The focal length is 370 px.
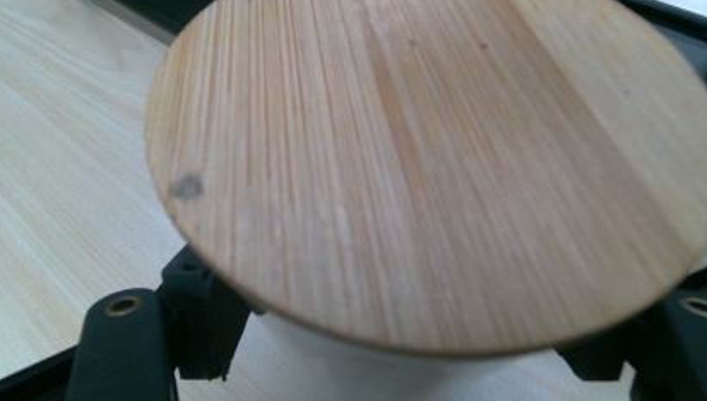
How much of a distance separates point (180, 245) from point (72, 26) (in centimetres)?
19.9

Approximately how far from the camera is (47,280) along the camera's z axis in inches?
6.04

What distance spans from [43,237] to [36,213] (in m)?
0.015

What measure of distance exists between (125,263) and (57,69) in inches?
5.99

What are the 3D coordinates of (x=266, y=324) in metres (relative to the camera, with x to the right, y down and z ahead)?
(-0.034, 0.048, 0.144)

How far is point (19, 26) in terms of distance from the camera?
248 millimetres

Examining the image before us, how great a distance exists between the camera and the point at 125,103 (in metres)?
0.209

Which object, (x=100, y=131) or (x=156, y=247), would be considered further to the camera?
(x=100, y=131)

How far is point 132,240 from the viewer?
0.537 feet

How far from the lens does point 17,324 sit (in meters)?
0.144

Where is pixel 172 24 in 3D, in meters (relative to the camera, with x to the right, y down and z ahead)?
(-0.113, -0.109, 0.229)

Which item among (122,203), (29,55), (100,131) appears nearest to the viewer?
(122,203)

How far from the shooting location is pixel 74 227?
167 mm

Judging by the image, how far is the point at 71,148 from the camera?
192 mm

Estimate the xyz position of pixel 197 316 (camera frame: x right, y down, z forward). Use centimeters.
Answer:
(-3.1, 2.3, 7.3)

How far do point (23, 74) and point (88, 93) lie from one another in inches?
1.89

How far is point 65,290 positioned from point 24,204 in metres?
0.055

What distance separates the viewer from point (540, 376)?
0.137 metres

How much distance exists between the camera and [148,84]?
0.218 meters

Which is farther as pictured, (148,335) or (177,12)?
(177,12)

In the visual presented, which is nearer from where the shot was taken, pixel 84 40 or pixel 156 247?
pixel 156 247

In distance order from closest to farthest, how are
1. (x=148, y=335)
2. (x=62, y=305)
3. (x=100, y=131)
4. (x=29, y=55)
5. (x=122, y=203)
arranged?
(x=148, y=335), (x=62, y=305), (x=122, y=203), (x=100, y=131), (x=29, y=55)

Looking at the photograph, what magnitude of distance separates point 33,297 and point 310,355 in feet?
0.382
